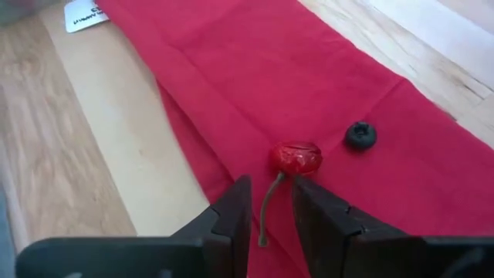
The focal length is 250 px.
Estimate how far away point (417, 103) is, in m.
0.144
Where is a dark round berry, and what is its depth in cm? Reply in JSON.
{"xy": [360, 135], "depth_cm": 13.0}
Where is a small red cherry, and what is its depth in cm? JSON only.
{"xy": [296, 157], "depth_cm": 11.5}
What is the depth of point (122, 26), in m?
0.170
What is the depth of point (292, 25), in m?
0.173
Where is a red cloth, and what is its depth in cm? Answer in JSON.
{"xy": [255, 69], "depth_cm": 15.6}
